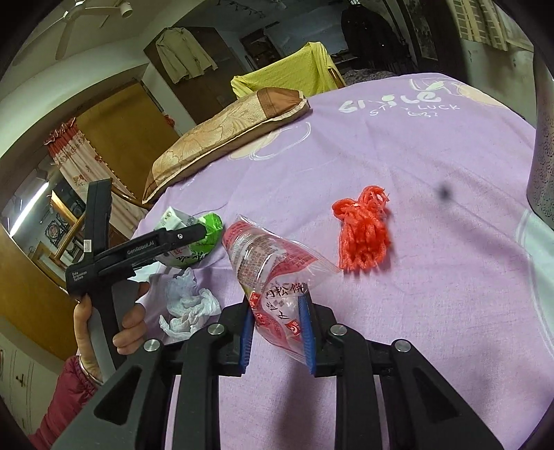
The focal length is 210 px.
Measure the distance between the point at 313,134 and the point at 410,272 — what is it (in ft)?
1.061

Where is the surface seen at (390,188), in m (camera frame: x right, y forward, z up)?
(0.115, 0.194, 0.048)

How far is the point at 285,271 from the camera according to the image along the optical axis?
11.7cm

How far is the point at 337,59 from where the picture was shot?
3.088 metres

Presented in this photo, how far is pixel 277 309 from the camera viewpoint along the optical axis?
0.360 ft

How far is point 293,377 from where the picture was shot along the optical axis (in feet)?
0.411

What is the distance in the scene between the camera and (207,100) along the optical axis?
1.939 metres

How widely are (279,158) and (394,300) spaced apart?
0.312m

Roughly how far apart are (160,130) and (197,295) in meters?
2.592

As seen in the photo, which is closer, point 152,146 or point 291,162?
point 291,162

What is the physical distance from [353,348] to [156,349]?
0.072 metres

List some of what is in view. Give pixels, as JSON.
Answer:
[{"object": "metal bottle", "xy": [542, 148]}]

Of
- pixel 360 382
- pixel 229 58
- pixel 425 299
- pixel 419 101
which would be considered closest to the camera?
pixel 360 382

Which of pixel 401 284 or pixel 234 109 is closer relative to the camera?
pixel 401 284

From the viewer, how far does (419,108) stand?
27.5 centimetres

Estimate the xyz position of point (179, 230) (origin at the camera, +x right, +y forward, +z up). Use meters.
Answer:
(-0.100, 0.197, 0.005)

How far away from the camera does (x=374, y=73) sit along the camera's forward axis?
1.839 m

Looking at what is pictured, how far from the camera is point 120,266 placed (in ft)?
0.494
